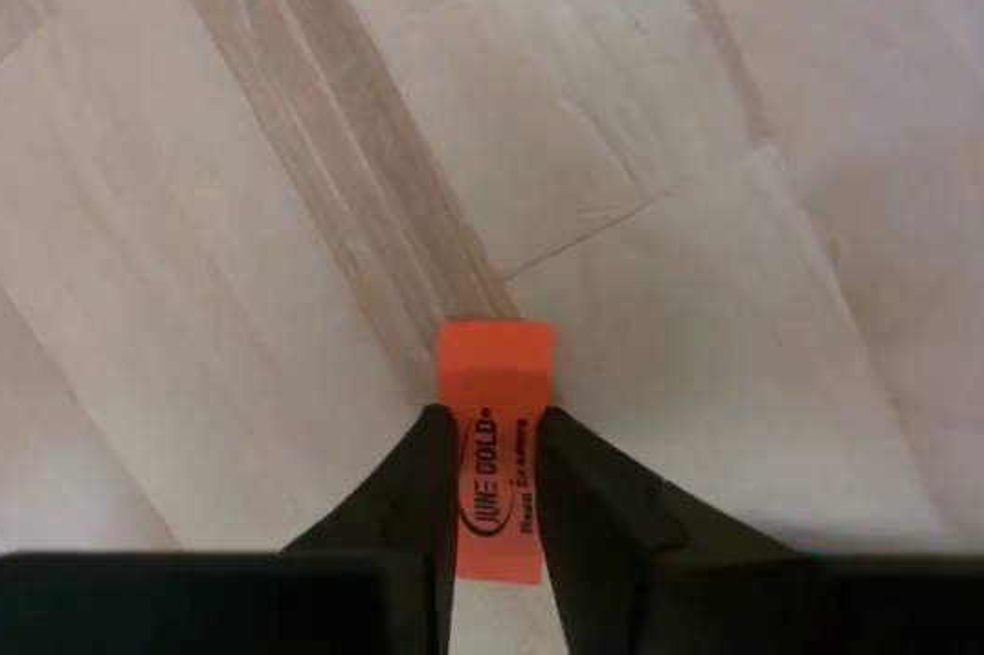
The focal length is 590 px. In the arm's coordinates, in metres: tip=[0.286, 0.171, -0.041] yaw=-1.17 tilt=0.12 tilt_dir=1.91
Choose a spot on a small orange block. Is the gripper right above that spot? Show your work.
Small orange block: pixel (498, 391)
Going straight down, the gripper lands at: (489, 428)
Error right in the picture ≈ 0.001 m
Error up in the picture ≈ 0.014 m
Picture right, in the arm's axes = (cos(yaw), sin(yaw)) = (cos(-1.17), sin(-1.17)) = (0.390, -0.921)
Picture up, in the arm's axes = (-sin(yaw), cos(yaw)) = (0.921, 0.390)
Move = error right × picture right + error up × picture up = 0.001 × (0.390, -0.921) + 0.014 × (0.921, 0.390) = (0.013, 0.005) m
New position = tip + move = (0.286, 0.171) + (0.013, 0.005) = (0.299, 0.176) m
Distance to move = √(0.013² + 0.005²) = 0.014 m
Lined up (within 0.02 m)? 0.014 < 0.02, so yes
